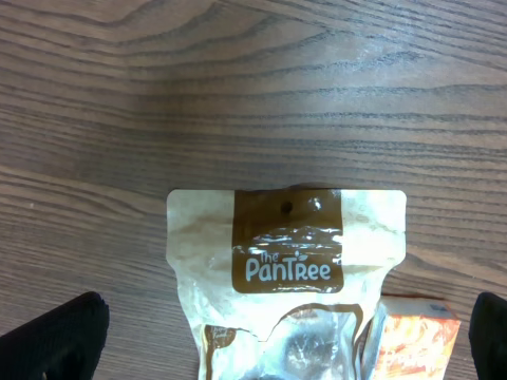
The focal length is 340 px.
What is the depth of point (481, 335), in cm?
8.2
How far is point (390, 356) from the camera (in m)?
0.23
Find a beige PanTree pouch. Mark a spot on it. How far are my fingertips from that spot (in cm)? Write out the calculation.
Where the fingertips would meet: pixel (280, 312), depth ≈ 9.5 cm
Beige PanTree pouch: pixel (283, 254), depth ≈ 21.2 cm
Forward = object depth − fingertip depth = 21.2 − 9.5 = 11.7 cm
Right of the fingertips ≈ 0.1 cm
Down from the fingertips ≈ 0.6 cm
Total distance = √(forward² + right² + down²) = √(11.7² + 0.1² + 0.6²) = 11.7 cm
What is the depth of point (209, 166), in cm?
21.8
